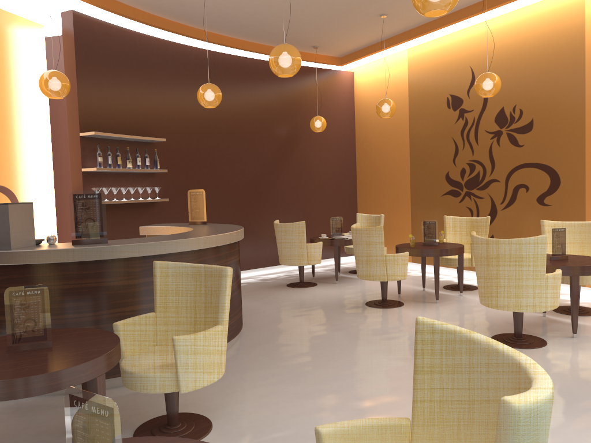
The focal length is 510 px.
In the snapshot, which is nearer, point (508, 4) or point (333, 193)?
point (508, 4)

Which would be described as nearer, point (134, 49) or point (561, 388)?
point (561, 388)

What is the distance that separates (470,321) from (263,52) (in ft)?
18.8

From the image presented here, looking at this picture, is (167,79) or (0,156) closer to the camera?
(0,156)

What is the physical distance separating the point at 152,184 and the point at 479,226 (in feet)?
15.7

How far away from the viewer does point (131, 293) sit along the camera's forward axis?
12.8 ft

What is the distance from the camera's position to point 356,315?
5.88m

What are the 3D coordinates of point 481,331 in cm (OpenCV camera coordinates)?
(184, 109, 507)

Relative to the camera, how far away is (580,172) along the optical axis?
6.51 m

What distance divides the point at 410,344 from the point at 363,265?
1575mm

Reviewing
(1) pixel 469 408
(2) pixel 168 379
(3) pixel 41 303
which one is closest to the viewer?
(1) pixel 469 408

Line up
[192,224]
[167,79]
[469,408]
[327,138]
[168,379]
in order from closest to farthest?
[469,408] → [168,379] → [192,224] → [167,79] → [327,138]

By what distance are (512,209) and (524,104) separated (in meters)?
1.47

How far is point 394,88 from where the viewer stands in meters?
9.30

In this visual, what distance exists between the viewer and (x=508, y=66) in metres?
7.30

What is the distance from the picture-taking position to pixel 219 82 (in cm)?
849

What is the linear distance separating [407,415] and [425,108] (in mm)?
6454

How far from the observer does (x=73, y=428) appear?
1.21 metres

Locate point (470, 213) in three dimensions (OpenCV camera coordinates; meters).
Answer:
(2.74, -0.13, 8.02)

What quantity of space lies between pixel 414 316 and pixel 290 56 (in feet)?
10.3

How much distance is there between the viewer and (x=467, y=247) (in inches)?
294

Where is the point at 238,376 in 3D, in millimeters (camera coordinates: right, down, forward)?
(-452, 1232, 4071)

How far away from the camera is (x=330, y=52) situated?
9.51 metres
